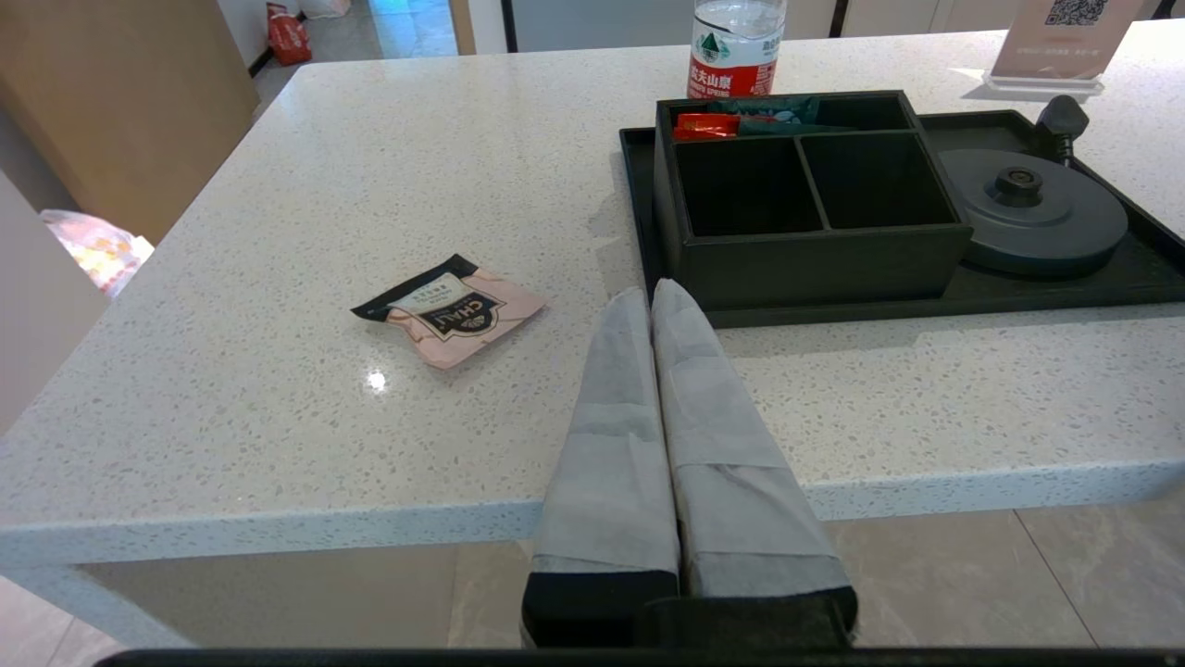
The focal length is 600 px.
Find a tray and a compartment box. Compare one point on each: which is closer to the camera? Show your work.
Tray: pixel (1141, 279), depth ~ 38.3 cm
Compartment box: pixel (808, 219), depth ~ 34.0 cm
Depths: 34.0 < 38.3
Answer: compartment box
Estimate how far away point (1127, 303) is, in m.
0.371
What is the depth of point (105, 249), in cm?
148.4
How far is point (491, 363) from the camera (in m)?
0.356
